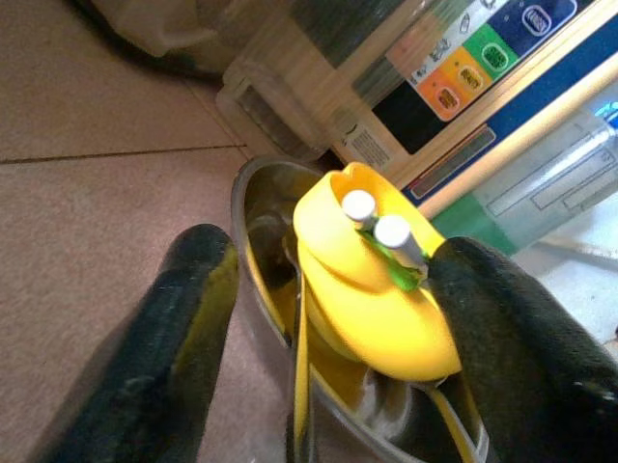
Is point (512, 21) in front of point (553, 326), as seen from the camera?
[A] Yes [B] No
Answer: [B]
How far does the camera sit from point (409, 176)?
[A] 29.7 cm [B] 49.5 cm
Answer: [A]
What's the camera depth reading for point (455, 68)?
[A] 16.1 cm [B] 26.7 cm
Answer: [B]
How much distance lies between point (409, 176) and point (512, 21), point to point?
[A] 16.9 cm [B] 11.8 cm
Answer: [B]
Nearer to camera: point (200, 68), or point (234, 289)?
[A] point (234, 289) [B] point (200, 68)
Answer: [A]
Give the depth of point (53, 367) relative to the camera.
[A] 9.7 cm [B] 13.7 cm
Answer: [A]
